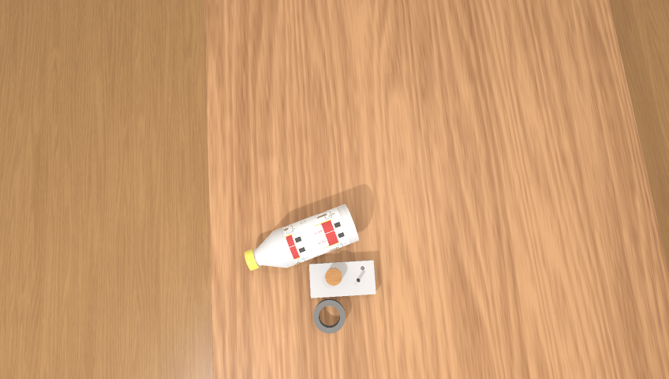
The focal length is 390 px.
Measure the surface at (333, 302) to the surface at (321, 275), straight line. 0.04 m
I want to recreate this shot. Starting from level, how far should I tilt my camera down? 80°
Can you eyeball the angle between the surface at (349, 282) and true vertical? 90°
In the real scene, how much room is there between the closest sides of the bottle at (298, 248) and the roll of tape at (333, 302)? 0.07 m
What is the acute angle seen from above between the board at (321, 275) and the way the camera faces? 87°
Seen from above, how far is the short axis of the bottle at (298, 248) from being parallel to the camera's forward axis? 21°
